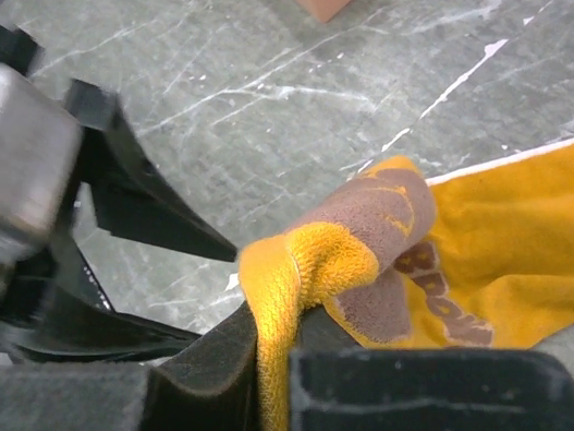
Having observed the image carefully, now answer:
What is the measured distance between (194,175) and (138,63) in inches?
6.15

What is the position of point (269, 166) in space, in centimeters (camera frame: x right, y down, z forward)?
(-1.6, -4.5, 44.4)

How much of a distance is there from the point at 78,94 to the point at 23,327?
0.09 meters

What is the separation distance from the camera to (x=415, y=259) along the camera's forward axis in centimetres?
35.0

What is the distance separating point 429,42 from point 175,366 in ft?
1.37

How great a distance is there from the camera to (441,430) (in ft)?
0.10

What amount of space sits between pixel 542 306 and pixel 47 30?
0.61 m

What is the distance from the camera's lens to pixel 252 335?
3.63 inches

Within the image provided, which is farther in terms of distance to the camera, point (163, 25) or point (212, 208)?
point (163, 25)

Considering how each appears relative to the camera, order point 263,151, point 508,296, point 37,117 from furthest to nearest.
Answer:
point 263,151 → point 508,296 → point 37,117

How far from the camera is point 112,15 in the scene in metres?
0.56

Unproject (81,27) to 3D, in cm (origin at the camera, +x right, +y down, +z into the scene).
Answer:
(-24.2, -22.1, 56.9)

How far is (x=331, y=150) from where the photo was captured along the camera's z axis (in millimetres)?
428

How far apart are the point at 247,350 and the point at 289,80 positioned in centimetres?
40.7

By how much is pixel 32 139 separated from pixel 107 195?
0.349 ft

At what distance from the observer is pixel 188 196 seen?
46.4 centimetres

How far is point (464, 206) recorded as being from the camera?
0.35 metres

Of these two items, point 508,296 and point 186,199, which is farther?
point 186,199

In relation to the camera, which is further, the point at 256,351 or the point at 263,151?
the point at 263,151

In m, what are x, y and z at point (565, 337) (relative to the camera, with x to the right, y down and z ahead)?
(0.204, 0.089, 0.332)

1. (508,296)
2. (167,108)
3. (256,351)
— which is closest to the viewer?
(256,351)

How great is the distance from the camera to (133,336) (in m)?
0.20

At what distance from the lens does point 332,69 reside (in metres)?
0.45
